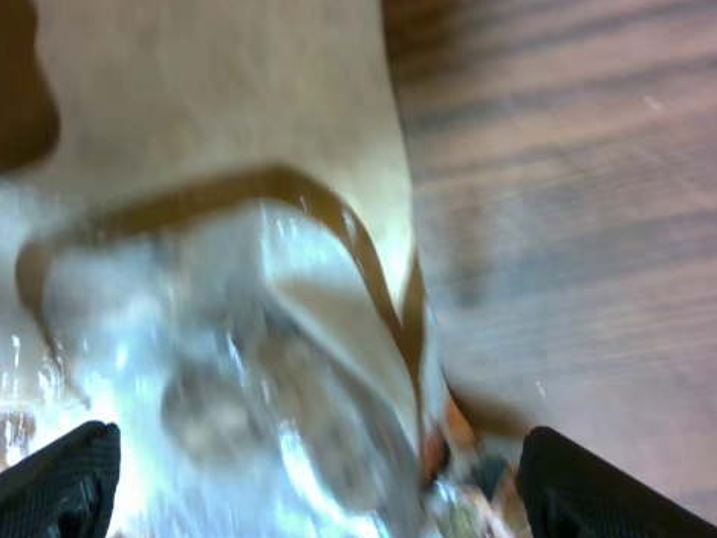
Operator: When you look at this picture and think about how far things are from the camera, which would you say is nearer, the spot at pixel (422, 500) or the spot at pixel (496, 405)?
Robot: spot at pixel (422, 500)
Operator: How far off is the spot at pixel (500, 188) from whoever took this picture? Use m.
Robot: 0.096
Operator: Estimate the camera's range to the spot at pixel (118, 408). Use m.
Robot: 0.104
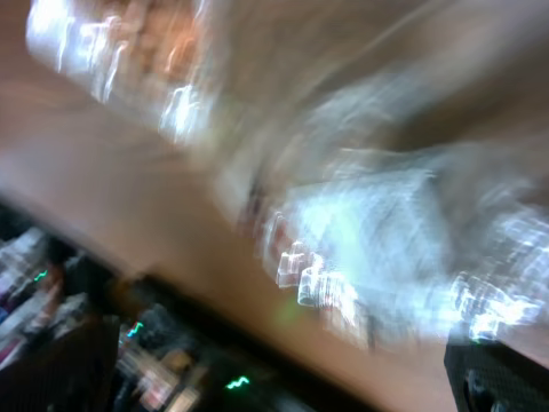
Operator: When you look at this picture and think about how far things are from the camera, which would you say is nearer, the spot at pixel (184, 292) or the spot at pixel (527, 385)?
Robot: spot at pixel (527, 385)
Operator: How far off is the spot at pixel (479, 113) from whoever took this picture? Use m.
Robot: 0.088
Operator: Estimate the camera's range to the spot at pixel (488, 235). Use m.
Robot: 0.109
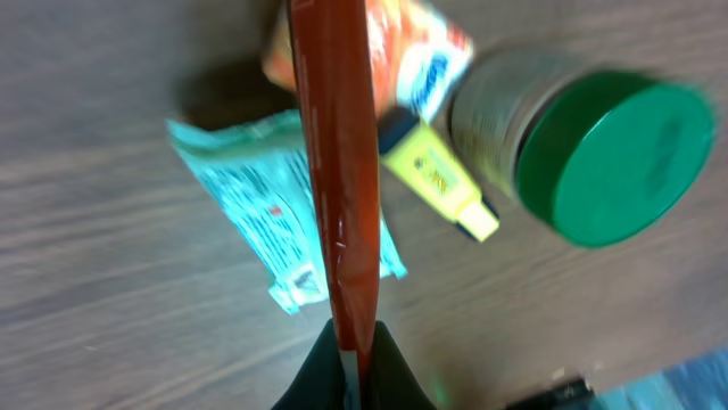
Operator: When you look at this picture and think about how far things are from the camera, which would you say is nearer, the spot at pixel (490, 113) or the spot at pixel (245, 387)?
Robot: spot at pixel (490, 113)
Operator: How far off is the spot at pixel (49, 304) from whoever took this picture? Use m.
Robot: 0.191
Operator: Estimate the camera's range to the spot at pixel (597, 96). Use m.
Robot: 0.122
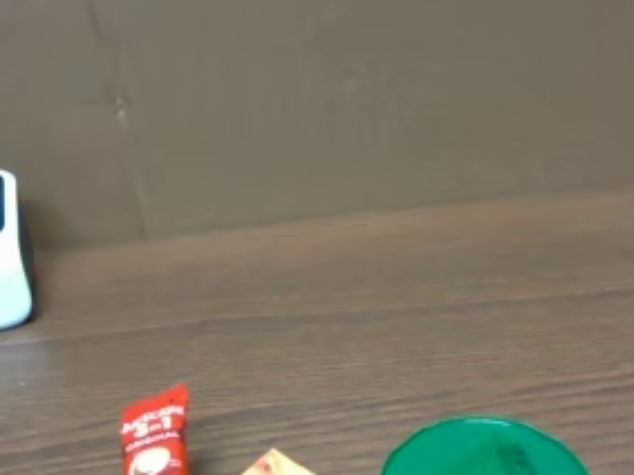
Operator: When you look at this picture and think about how far things are from the camera, which would you say is nearer, the spot at pixel (534, 422) or the spot at pixel (148, 207)?
Robot: spot at pixel (534, 422)
Operator: How far off is the spot at pixel (34, 462) from whoever took this picture? Use m.
Robot: 0.382
Operator: Estimate the camera's range to the spot at pixel (95, 404). Use m.
Robot: 0.425
